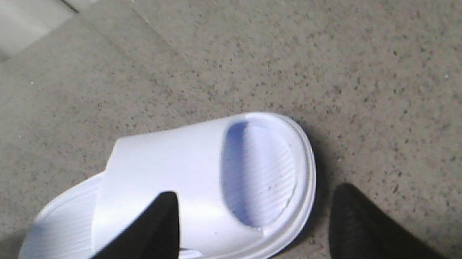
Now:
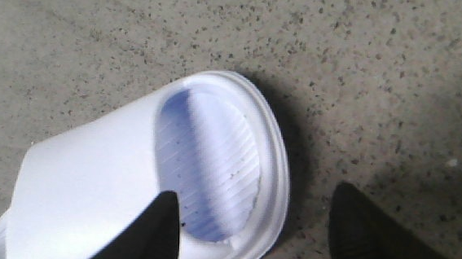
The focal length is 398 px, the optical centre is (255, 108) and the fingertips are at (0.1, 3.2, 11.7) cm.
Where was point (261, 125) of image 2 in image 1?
[302, 153]
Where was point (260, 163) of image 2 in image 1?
[295, 178]
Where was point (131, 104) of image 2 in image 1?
[203, 123]
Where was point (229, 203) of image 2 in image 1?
[264, 206]
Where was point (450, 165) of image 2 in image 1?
[429, 206]
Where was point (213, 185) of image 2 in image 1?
[252, 193]
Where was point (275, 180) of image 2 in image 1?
[304, 192]
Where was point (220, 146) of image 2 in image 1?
[263, 166]
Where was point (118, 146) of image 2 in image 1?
[192, 148]
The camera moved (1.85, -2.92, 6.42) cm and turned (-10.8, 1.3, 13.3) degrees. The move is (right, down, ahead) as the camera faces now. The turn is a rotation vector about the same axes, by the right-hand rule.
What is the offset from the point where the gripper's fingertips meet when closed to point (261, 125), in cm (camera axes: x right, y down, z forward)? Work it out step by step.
Same point in image 1: (302, 153)
Lens distortion: small
With the camera's turn undone = (302, 153) rotated by (10.8, -1.3, -13.3) degrees = (293, 67)
Disparity in y = 67 − 125 = -58 px
Pixels from centre = 67 − 108 = -41 px
Depth = (focal length × move down − pixels from centre × move ahead) / disparity = (398 × (-2.92) − (-41) × 6.42) / (-58) = (-1162.16 − (-263.22)) / (-58) = -898.94 / (-58) = 15.5 cm
Right of the camera = (x − centre x) × depth / focal length = (261 − 255) × 15.5 / 398 = 0.2 cm
Down from the camera = (y − centre y) × depth / focal length = (125 − 108) × 15.5 / 398 = 0.7 cm
From the fingertips = (right, down, depth) − fingertips = (0.2, 0.7, 15.5) − (0.1, 3.2, 11.7) = (0.1, -2.5, 3.8) cm
Is that point where the fingertips would close? no
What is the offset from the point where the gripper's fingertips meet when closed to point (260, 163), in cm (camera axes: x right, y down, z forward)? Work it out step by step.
Same point in image 1: (295, 178)
Lens distortion: small
With the camera's turn undone = (295, 178) rotated by (10.8, -1.3, -13.3) degrees = (292, 93)
Disparity in y = 93 − 163 = -70 px
Pixels from centre = 93 − 108 = -15 px
Depth = (focal length × move down − pixels from centre × move ahead) / disparity = (398 × (-2.92) − (-15) × 6.42) / (-70) = (-1162.16 − (-96.3)) / (-70) = -1065.86 / (-70) = 15.2 cm
Right of the camera = (x − centre x) × depth / focal length = (260 − 255) × 15.2 / 398 = 0.2 cm
Down from the camera = (y − centre y) × depth / focal length = (163 − 108) × 15.2 / 398 = 2.1 cm
From the fingertips = (right, down, depth) − fingertips = (0.2, 2.1, 15.2) − (0.1, 3.2, 11.7) = (0.1, -1.1, 3.5) cm
Is that point where the fingertips would close? no
